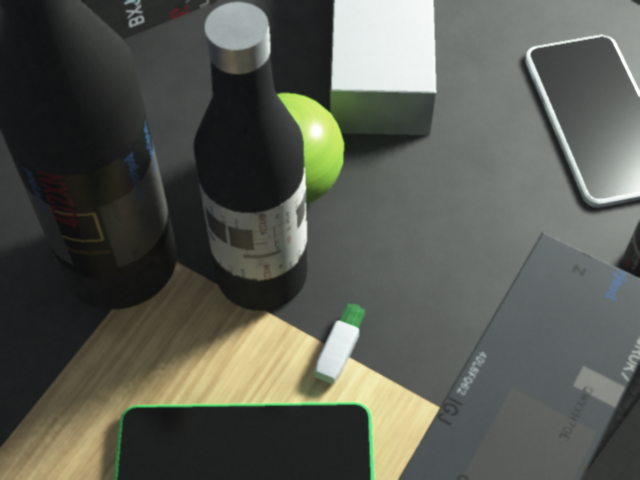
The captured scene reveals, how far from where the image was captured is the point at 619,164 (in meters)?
0.740

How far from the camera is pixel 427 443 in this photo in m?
0.415

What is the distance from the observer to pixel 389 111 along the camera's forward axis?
74.1 cm

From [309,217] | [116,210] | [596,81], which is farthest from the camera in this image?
[596,81]

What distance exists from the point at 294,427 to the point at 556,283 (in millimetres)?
238

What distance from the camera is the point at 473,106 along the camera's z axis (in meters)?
0.777

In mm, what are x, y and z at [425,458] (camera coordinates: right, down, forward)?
(40, 84, 412)

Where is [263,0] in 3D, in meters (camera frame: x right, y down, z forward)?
(-0.044, -0.185, 0.832)

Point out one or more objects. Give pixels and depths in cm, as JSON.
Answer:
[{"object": "phone", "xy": [592, 115], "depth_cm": 76.2}]

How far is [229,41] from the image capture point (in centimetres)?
50.1

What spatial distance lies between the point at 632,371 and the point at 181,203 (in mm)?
382

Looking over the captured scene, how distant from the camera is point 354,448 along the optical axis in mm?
631

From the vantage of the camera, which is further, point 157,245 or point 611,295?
point 157,245

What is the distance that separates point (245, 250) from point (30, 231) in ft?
0.593

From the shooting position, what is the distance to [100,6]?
2.538ft

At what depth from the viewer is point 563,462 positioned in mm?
411

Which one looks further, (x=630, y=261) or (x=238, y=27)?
(x=630, y=261)

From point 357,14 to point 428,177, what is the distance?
126 mm
